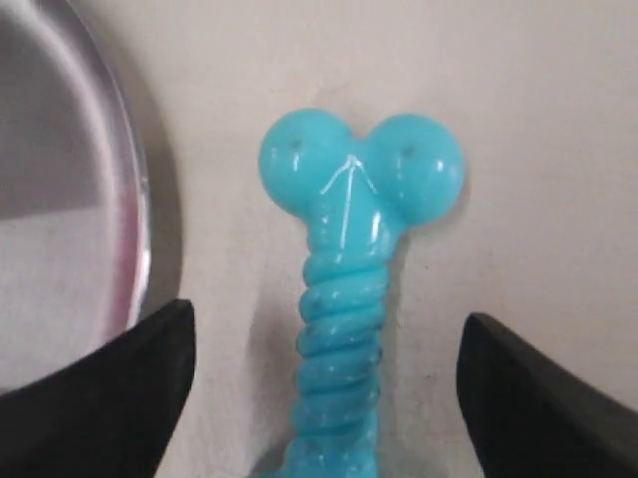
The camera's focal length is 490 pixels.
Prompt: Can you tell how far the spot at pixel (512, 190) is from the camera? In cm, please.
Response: 15.5 centimetres or so.

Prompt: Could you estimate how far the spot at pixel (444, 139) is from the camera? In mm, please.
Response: It's roughly 137 millimetres from the lens.

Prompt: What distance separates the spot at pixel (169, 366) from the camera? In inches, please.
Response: 4.0 inches from the camera.

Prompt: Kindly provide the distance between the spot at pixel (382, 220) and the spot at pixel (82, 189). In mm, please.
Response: Best guess: 111 millimetres.

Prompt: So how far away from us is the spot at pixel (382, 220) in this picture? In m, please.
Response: Around 0.138 metres.

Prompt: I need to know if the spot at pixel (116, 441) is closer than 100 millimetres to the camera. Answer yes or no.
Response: yes

